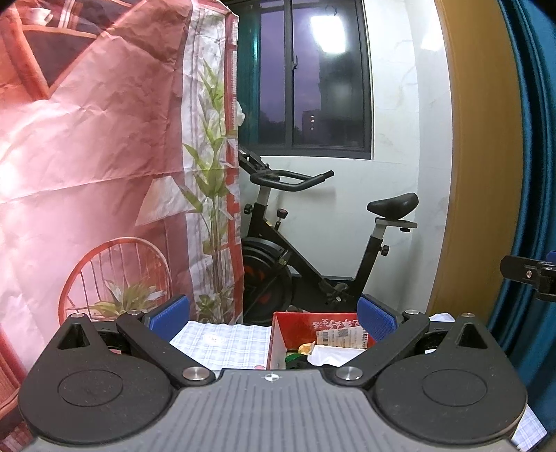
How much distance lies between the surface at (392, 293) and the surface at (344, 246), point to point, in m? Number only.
0.43
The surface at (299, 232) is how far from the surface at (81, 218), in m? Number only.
1.24
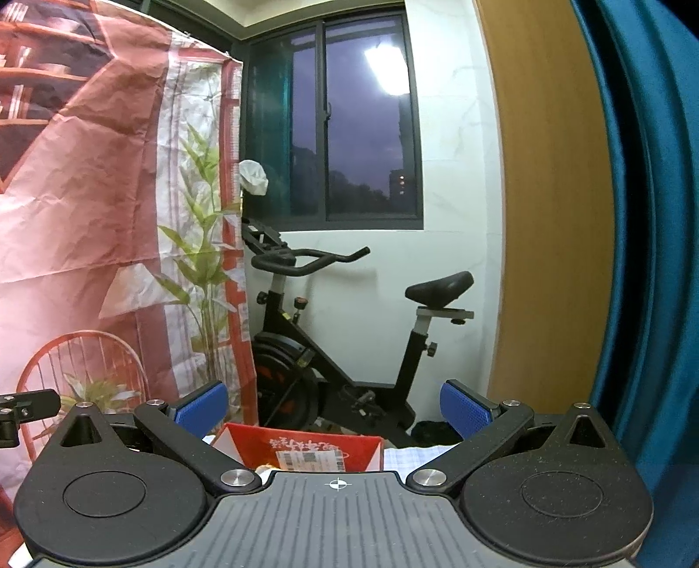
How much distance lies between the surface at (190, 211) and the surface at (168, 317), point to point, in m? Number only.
0.34
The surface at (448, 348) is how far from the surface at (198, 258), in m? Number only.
1.08
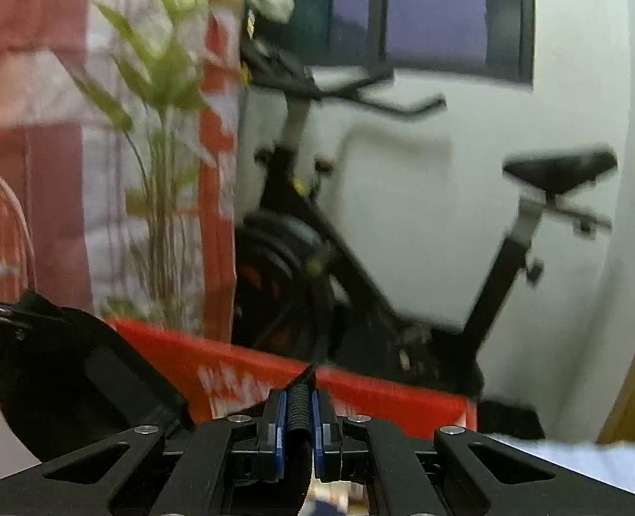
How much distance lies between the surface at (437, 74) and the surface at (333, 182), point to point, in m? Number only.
0.46
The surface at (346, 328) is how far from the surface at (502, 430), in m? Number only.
0.53
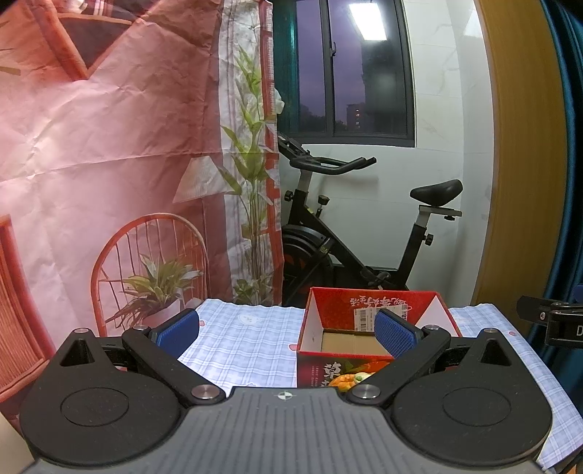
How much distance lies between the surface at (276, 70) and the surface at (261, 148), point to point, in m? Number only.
1.03
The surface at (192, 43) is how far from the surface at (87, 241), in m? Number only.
0.61
